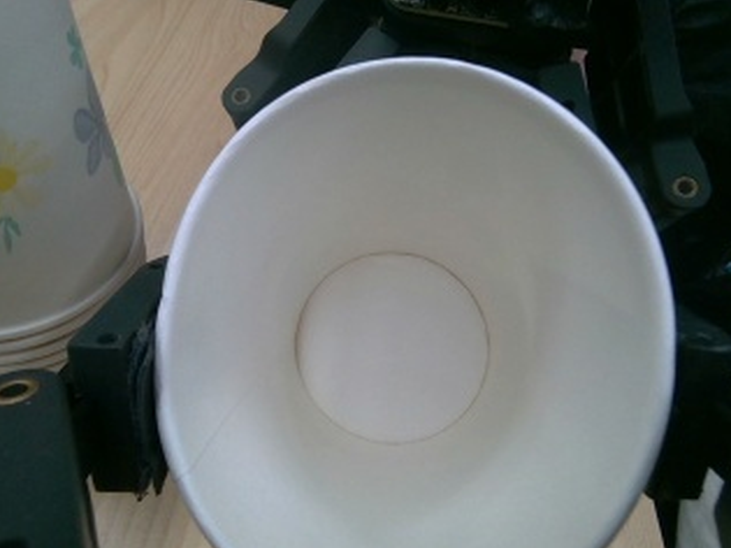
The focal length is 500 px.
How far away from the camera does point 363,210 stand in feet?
0.327

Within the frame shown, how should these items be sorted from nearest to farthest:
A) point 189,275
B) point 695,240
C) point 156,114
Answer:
point 189,275 < point 156,114 < point 695,240

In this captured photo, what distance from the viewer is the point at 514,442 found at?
0.289 ft

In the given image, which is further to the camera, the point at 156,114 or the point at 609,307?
the point at 156,114

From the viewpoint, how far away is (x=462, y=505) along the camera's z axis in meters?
0.082

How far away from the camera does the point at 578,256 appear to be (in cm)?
8.3

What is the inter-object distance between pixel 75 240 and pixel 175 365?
2.53 inches

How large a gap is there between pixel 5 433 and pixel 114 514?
155 millimetres

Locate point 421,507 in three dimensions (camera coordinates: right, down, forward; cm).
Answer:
(0.9, 3.9, 8.4)

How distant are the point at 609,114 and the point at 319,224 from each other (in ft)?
0.252

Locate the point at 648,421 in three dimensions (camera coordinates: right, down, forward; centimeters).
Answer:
(3.7, 1.9, 7.0)

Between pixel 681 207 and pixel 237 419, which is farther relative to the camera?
pixel 681 207

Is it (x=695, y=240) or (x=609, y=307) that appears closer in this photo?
(x=609, y=307)

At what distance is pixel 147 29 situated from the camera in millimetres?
379

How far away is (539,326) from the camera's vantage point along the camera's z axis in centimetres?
9.2

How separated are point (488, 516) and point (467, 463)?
1.4cm

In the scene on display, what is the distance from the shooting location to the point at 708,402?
0.073 metres

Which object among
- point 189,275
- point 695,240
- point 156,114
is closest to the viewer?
point 189,275

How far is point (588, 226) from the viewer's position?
0.079 m

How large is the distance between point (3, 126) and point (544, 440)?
111mm

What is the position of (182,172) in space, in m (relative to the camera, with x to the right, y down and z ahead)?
(-0.111, -0.061, 0.295)

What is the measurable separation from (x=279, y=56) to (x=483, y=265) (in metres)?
0.074

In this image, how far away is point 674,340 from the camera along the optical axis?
0.070m
